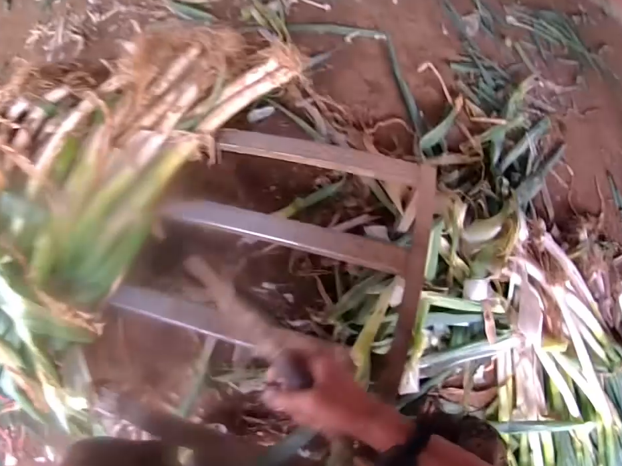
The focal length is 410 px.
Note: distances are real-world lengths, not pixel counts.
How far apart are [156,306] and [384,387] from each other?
0.385 m

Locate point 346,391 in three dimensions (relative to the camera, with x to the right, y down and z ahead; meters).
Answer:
(0.041, 0.151, 0.378)

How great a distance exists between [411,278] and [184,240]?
1.753 ft

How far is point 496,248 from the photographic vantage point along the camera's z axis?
859 mm

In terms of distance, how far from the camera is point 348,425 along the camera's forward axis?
1.205 ft

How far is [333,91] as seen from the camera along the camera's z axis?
1.163 metres

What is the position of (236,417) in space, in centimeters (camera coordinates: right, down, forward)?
(-14.0, 39.2, 79.7)

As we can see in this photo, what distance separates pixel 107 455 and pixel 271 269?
59.5cm

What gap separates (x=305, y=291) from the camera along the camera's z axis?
93.9 centimetres

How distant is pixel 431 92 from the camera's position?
1.164 metres

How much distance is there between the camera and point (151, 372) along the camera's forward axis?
0.820m

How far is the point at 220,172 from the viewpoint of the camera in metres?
0.952

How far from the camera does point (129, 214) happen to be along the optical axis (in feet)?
1.898

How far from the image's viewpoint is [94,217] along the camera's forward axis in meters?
0.545

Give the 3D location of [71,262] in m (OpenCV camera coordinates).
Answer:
(-0.342, 0.042, 0.514)
